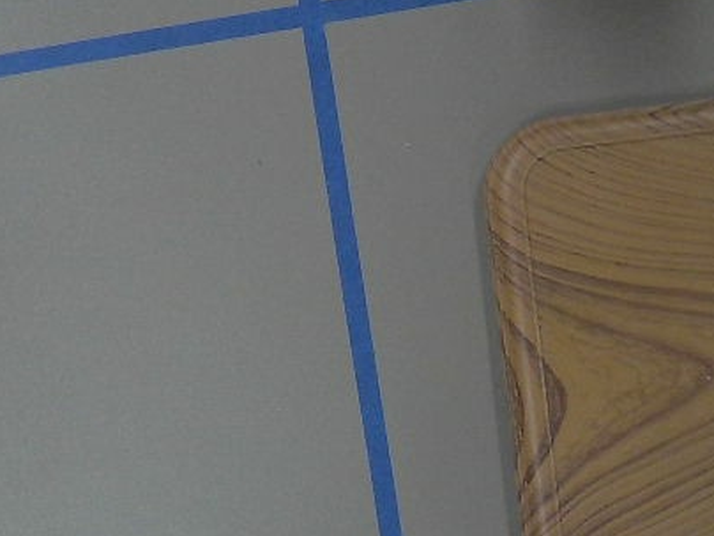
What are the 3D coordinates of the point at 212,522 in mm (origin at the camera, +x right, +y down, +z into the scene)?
(-67, 118, 382)

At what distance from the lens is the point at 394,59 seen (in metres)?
0.364

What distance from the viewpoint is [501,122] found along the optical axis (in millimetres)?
366

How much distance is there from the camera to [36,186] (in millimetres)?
371

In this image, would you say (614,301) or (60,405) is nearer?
(614,301)

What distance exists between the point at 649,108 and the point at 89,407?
0.283m

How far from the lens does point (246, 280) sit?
1.223 feet

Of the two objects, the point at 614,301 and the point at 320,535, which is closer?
the point at 614,301

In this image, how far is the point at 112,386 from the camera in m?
0.378

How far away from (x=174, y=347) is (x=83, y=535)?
0.099 m

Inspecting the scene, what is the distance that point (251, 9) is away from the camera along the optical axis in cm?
36.3

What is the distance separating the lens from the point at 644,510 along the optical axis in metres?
0.362

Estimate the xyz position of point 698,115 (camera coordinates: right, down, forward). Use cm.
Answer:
(14.5, -6.4, 35.0)

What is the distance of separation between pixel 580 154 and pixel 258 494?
210 mm

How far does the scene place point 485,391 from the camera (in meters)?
0.375

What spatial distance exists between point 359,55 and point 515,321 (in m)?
0.136

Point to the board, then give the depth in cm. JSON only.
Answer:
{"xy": [700, 349], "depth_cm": 35.6}
